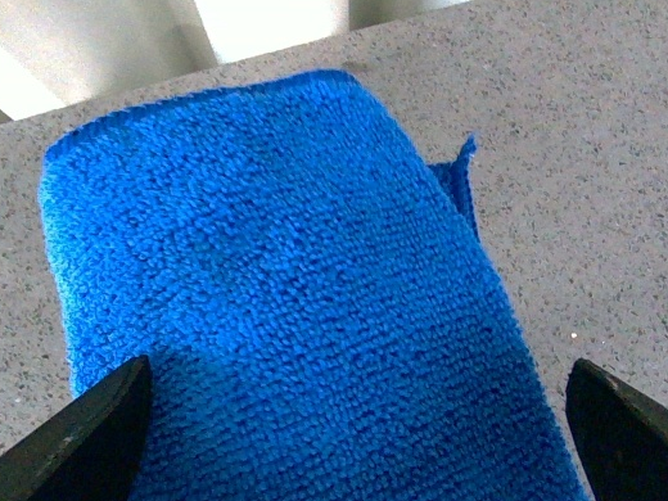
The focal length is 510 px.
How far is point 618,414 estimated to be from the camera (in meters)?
0.086

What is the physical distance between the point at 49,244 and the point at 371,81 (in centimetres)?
23.1

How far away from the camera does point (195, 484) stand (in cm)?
8.9

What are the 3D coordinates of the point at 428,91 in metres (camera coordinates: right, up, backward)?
(0.054, 0.091, -0.301)

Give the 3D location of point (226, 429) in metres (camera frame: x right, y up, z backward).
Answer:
(-0.020, -0.034, -0.094)

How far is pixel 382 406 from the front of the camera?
99 mm

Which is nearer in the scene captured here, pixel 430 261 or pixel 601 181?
pixel 430 261

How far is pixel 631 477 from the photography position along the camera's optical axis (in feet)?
0.274

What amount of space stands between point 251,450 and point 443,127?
9.38 inches

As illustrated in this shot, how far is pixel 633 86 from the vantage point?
297mm

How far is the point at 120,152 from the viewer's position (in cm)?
11.8

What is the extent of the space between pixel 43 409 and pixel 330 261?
0.696ft

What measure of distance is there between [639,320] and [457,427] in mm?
193

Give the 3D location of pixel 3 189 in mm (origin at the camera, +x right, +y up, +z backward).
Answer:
(-194, 36, -290)

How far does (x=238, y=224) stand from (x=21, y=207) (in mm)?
237

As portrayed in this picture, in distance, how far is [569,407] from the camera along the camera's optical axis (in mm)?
100

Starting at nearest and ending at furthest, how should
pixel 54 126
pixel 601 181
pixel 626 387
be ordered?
pixel 626 387
pixel 601 181
pixel 54 126

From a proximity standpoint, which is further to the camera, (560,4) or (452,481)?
(560,4)

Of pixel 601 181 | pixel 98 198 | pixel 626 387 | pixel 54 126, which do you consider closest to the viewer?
pixel 626 387

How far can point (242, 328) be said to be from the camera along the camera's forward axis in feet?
0.335

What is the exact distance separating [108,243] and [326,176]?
5.1 centimetres

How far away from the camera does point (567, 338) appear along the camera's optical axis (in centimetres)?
24.9
